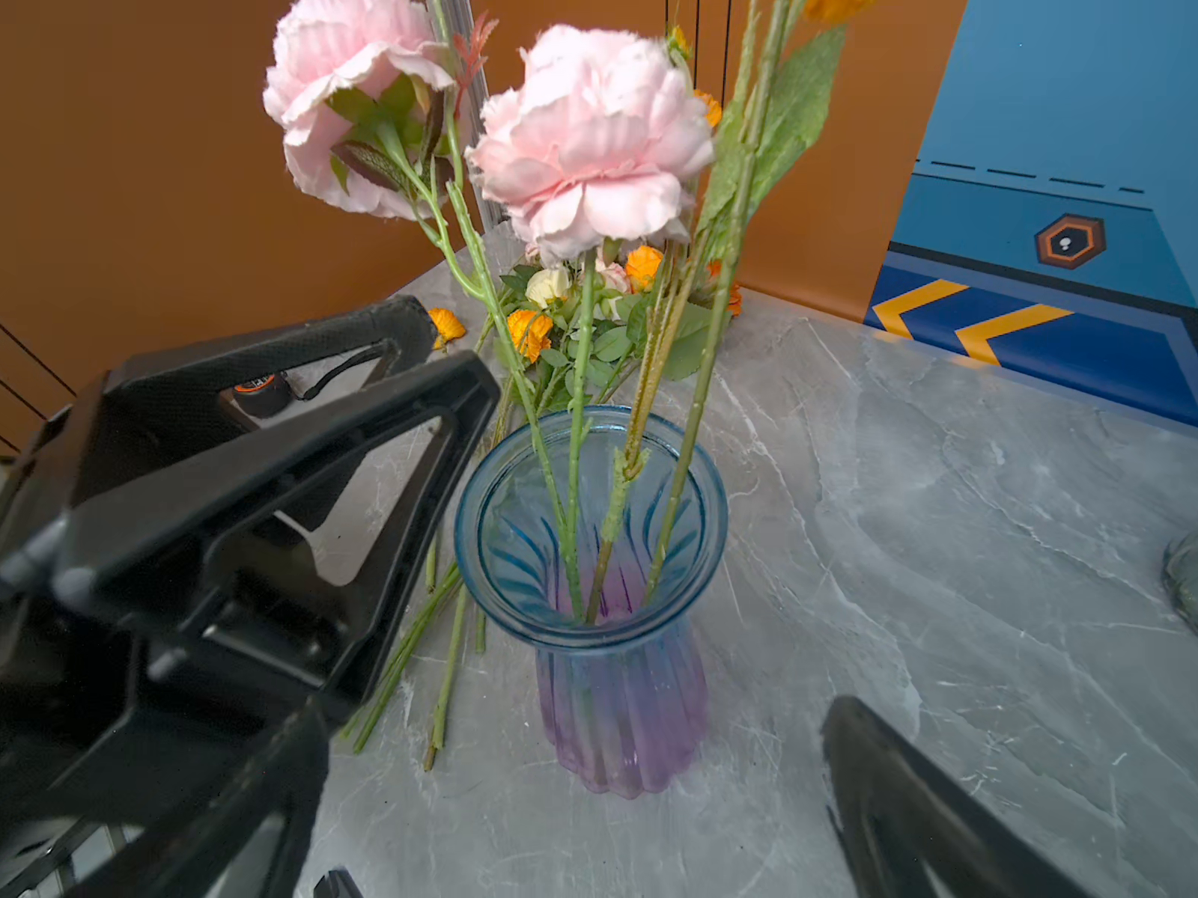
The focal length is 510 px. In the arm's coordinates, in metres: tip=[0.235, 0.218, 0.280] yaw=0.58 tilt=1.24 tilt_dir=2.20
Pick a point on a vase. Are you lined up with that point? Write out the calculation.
Vase: at (644, 746)
Going straight down, the gripper lands at: (634, 878)
Gap right in the picture ≈ 0.013 m
Gap up in the picture ≈ 0.045 m
Picture right, in the arm's axes = (cos(yaw), sin(yaw)) = (cos(0.58), sin(0.58)) = (0.836, 0.548)
Picture up, in the arm's axes = (-sin(yaw), cos(yaw)) = (-0.548, 0.836)
Move = gap right × picture right + gap up × picture up = 0.013 × (0.836, 0.548) + 0.045 × (-0.548, 0.836) = (-0.014, 0.045) m
Target = tip + move = (0.235, 0.218) + (-0.014, 0.045) = (0.221, 0.263) m
Length of the move = √((-0.014)² + 0.045²) = 0.047 m
Lined up (within 0.02 m)? 0.047 ≥ 0.02, so no
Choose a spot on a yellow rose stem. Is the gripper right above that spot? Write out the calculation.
Yellow rose stem: at (728, 266)
Going straight down, the gripper lands at: (634, 878)
Gap right in the picture ≈ 0.055 m
Gap up in the picture ≈ 0.123 m
Picture right, in the arm's axes = (cos(yaw), sin(yaw)) = (cos(0.58), sin(0.58)) = (0.836, 0.548)
Picture up, in the arm's axes = (-sin(yaw), cos(yaw)) = (-0.548, 0.836)
Move = gap right × picture right + gap up × picture up = 0.055 × (0.836, 0.548) + 0.123 × (-0.548, 0.836) = (-0.021, 0.133) m
Target = tip + move = (0.235, 0.218) + (-0.021, 0.133) = (0.214, 0.351) m
Length of the move = √((-0.021)² + 0.133²) = 0.135 m
Lined up (within 0.02 m)? 0.135 ≥ 0.02, so no
